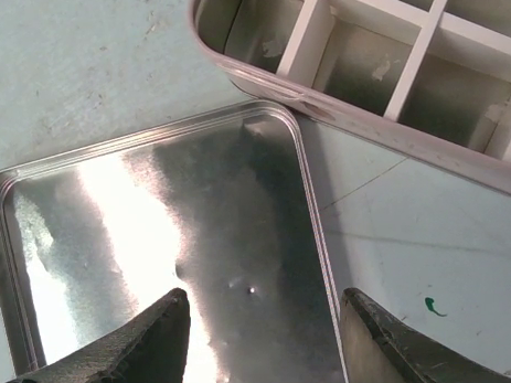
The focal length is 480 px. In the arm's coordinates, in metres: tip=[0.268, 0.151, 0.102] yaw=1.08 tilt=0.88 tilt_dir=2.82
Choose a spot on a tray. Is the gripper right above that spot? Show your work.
Tray: at (173, 206)
Where the gripper would land: (301, 272)
Error right in the image: about -0.068 m
Error up in the image: about 0.035 m
Image right, in the arm's axes = (cos(yaw), sin(yaw)) = (cos(1.08), sin(1.08)) = (0.471, 0.882)
Image up, in the arm's axes = (-sin(yaw), cos(yaw)) = (-0.882, 0.471)
Move = error right * image right + error up * image up = -0.068 * (0.471, 0.882) + 0.035 * (-0.882, 0.471) = (-0.063, -0.043) m
Target = tip + move = (0.268, 0.151) + (-0.063, -0.043) = (0.205, 0.108) m
Length of the move = sqrt((-0.063)^2 + (-0.043)^2) = 0.076 m
Lined up (within 0.02 m)? 0.076 >= 0.02, so no
